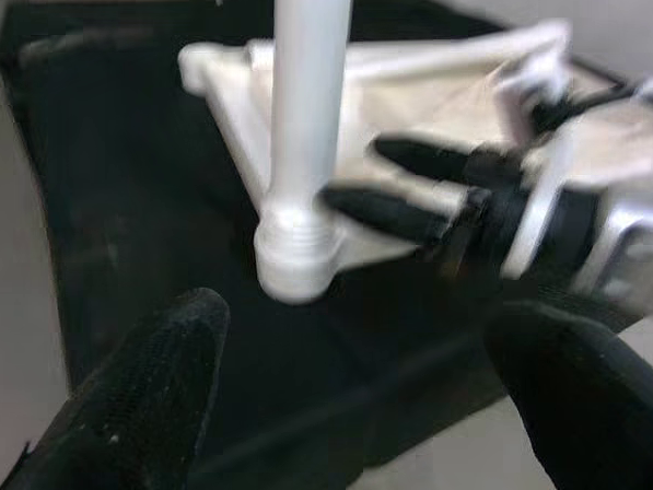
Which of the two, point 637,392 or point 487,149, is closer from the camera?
point 637,392

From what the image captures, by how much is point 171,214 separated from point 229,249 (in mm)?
64

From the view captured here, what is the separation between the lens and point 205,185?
1.276 ft

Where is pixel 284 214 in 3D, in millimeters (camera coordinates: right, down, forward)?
(-28, -19, 292)

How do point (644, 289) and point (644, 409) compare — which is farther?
point (644, 289)

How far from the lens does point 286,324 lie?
288 mm

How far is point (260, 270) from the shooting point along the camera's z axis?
32.2cm

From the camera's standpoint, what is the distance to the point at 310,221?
11.46 inches

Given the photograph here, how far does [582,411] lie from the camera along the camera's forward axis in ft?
0.23

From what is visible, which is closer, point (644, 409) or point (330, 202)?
point (644, 409)

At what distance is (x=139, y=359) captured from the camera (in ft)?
0.23

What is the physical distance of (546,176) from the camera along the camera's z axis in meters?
0.23

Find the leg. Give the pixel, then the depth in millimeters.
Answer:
(307, 126), 254 millimeters

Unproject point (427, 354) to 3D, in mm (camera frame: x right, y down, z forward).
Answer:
(65, 72, 288)

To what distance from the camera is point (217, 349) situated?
0.299 ft

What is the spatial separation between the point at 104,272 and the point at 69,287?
0.02m

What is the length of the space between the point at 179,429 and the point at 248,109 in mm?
411

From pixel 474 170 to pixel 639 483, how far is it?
0.21 meters
